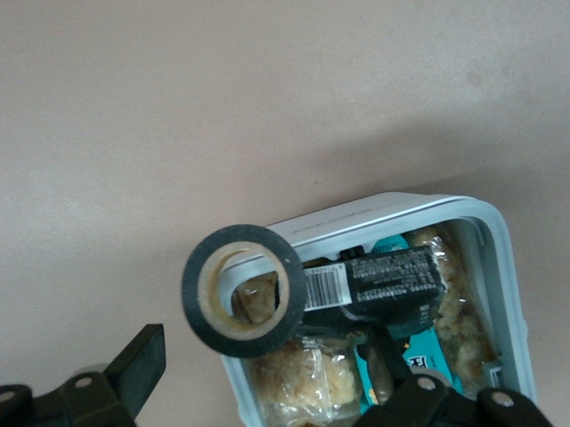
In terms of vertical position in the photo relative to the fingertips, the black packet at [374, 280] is further up.
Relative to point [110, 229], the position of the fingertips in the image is lower.
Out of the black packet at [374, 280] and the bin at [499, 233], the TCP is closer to the black packet.
